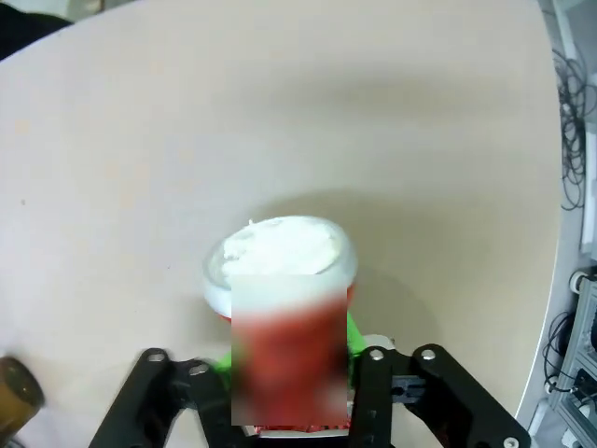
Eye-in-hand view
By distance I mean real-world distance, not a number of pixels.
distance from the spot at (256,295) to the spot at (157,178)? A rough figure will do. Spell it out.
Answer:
Three inches.
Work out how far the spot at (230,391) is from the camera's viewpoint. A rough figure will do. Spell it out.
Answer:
Four inches.
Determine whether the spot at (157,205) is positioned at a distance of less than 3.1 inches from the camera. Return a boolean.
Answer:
False
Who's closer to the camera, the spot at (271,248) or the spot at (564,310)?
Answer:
The spot at (271,248).
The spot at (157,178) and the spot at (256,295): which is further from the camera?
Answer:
The spot at (157,178).
